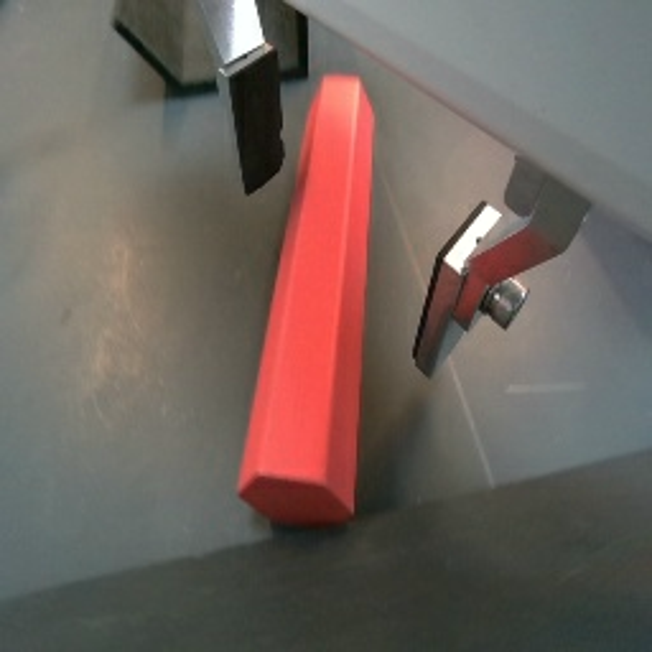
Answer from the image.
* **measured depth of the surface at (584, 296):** 16.3 centimetres.
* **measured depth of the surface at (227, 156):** 21.2 centimetres.
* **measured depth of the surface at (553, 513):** 10.3 centimetres.
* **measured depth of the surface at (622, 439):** 13.4 centimetres.
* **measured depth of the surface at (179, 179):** 20.4 centimetres.
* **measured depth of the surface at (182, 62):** 24.6 centimetres.
